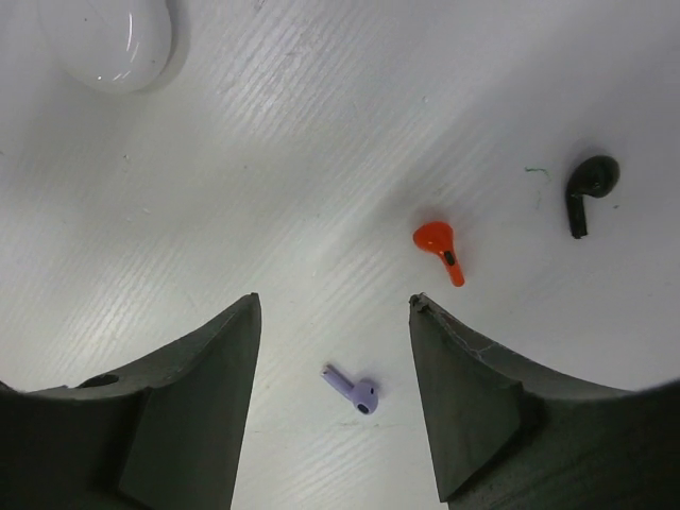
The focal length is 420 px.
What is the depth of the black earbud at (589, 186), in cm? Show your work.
True span: about 2.6 cm
Edges: (570, 220), (607, 156)
Apparent span = sqrt((607 - 570)^2 + (220 - 156)^2) = 74 px
Distance from the camera = focal length * true span / apparent span = 420 * 2.6 / 74 = 14.8 cm
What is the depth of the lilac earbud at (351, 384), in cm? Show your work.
True span: about 3.1 cm
Edges: (331, 365), (376, 407)
Apparent span = sqrt((376 - 331)^2 + (407 - 365)^2) = 62 px
Distance from the camera = focal length * true span / apparent span = 420 * 3.1 / 62 = 21.0 cm
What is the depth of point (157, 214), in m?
0.198
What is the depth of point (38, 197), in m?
0.206
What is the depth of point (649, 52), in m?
0.139
